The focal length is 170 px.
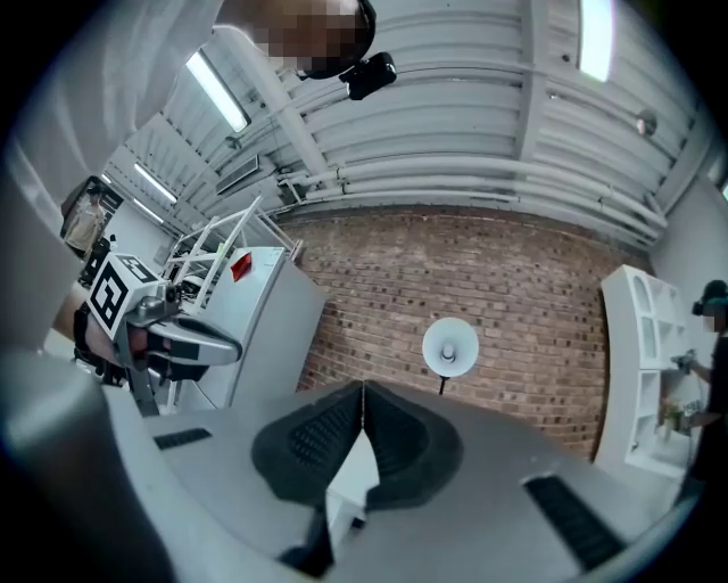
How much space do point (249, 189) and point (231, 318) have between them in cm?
212.2

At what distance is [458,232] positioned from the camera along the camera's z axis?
3.735 ft

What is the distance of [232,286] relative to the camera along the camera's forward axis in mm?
828

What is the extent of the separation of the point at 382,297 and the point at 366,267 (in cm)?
27.6

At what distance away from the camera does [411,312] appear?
42.10 inches

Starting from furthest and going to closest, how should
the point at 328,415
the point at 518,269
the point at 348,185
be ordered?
the point at 348,185 > the point at 518,269 > the point at 328,415

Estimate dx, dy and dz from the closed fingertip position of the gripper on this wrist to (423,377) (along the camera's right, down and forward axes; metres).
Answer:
(0.368, 0.434, 0.821)

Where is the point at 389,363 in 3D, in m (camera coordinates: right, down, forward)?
(0.166, 0.424, 1.009)

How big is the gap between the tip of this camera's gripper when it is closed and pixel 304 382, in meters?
1.22

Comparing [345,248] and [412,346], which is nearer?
[412,346]

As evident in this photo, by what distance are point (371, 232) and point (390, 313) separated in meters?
0.70

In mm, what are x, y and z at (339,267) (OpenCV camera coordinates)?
(-185, -223, 1346)

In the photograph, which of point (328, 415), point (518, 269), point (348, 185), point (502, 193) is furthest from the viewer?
point (348, 185)

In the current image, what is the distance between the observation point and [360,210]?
59.12 inches

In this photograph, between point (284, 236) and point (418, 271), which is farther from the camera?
point (284, 236)

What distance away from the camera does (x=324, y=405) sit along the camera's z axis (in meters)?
0.07

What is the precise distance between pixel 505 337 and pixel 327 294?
1.25m

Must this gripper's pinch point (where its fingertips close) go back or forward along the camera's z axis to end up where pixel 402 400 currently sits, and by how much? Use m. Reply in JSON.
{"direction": "back", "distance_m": 0.028}

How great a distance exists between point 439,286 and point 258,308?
1050 mm

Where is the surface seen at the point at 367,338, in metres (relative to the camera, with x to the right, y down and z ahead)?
(0.034, 0.285, 1.095)

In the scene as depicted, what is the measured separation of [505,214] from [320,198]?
179.2 centimetres

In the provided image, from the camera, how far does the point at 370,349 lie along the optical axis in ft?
3.51

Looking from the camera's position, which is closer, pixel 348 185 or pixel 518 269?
pixel 518 269

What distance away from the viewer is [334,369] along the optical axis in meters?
1.09

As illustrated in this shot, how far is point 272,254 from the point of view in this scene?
2.645 feet

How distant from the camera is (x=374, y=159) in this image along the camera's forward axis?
1.32 metres

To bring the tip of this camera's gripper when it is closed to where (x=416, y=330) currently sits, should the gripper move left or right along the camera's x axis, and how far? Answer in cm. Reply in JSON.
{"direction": "right", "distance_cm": 34.3}
